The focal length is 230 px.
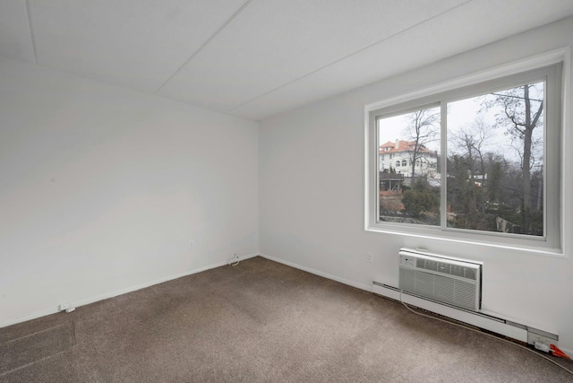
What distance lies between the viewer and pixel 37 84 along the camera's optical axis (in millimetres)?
2297

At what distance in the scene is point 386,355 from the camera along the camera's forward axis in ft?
5.82

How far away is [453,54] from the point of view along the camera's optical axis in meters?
2.18

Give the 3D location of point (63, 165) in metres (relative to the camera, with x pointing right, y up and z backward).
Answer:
(-2.32, 0.27, -2.42)

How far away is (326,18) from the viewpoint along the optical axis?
1.70 meters

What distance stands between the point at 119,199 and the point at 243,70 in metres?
2.08

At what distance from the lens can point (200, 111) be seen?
3.52 m

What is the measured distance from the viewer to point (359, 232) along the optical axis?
2.91 m

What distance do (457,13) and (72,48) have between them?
3118mm

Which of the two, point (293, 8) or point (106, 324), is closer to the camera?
point (293, 8)

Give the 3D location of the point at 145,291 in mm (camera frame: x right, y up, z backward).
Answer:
(-1720, -1223, -2840)

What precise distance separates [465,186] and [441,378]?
169cm

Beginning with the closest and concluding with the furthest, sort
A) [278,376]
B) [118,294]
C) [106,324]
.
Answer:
[278,376]
[106,324]
[118,294]

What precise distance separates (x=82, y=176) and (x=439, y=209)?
3.87 m

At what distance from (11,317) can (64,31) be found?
258 centimetres

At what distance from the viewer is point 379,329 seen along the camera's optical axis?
209cm

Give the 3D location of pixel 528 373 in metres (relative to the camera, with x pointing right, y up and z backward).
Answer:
(1.65, -1.24, -1.59)

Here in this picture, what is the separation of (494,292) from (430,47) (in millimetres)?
2231

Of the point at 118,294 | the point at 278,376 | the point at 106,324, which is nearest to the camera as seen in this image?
the point at 278,376

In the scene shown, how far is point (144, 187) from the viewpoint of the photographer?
9.78 ft

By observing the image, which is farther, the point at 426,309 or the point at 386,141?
the point at 386,141

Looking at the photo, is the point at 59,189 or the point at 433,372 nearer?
the point at 433,372

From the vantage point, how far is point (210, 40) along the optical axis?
1953 mm
